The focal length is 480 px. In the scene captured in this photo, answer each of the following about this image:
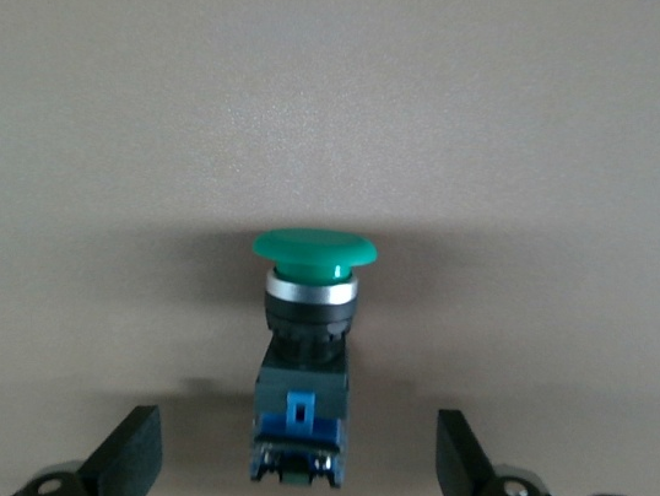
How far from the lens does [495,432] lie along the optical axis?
17.7 cm

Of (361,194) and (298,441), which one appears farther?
(361,194)

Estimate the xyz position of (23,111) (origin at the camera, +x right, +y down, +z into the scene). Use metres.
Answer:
(-0.111, -0.050, 0.172)

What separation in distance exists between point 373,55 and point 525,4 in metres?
0.06

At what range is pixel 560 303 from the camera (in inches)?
6.79

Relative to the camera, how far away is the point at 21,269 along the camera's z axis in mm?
177

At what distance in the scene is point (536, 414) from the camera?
17.6 cm

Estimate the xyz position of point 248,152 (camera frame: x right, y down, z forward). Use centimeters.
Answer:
(-2.9, -3.4, 17.1)

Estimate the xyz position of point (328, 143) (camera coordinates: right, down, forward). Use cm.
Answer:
(-0.1, -3.7, 17.0)

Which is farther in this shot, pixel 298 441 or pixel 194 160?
pixel 194 160

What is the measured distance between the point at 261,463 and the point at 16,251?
12.0cm

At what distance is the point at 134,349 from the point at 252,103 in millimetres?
101

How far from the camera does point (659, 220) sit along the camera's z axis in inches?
6.65

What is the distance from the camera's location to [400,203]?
17.1 cm

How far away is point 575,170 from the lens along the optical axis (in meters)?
0.17

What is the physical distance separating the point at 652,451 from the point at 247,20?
0.715 ft

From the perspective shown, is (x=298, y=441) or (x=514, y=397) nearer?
(x=298, y=441)

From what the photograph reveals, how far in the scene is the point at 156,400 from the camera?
180 millimetres

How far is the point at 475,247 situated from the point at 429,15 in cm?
8.3

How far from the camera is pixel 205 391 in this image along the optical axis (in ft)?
0.59

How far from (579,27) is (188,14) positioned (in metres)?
0.14
